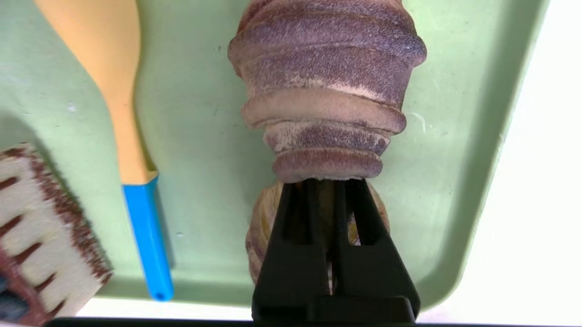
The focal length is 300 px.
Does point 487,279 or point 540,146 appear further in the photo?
point 487,279

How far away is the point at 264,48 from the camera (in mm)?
80

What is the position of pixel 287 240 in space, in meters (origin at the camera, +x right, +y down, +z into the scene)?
(-0.002, 0.020, 0.078)

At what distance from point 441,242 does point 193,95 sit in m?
0.15

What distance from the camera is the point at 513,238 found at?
0.503 feet

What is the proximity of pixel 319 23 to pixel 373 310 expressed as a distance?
0.07m

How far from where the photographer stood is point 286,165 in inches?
3.40

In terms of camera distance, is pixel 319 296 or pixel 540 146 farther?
pixel 540 146

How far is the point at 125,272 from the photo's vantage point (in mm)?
192

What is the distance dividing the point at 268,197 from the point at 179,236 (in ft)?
0.31

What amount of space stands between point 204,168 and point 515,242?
0.548ft

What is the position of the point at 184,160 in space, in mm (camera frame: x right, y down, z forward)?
(-55, -2, 149)

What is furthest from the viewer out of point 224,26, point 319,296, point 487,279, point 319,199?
point 487,279

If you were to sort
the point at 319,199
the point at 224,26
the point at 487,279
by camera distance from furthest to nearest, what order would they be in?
the point at 487,279
the point at 224,26
the point at 319,199

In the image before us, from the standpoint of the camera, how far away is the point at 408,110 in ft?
0.41

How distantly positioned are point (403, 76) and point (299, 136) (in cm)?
3.4

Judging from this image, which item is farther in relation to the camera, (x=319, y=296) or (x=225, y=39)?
(x=225, y=39)

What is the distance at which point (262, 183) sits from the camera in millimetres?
150

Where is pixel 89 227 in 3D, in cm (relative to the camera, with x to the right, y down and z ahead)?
(-12.2, 3.7, 17.5)

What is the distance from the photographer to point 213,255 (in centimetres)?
17.7

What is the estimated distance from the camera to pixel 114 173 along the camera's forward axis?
15.7 centimetres

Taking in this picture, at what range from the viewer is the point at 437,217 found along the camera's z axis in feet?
0.49
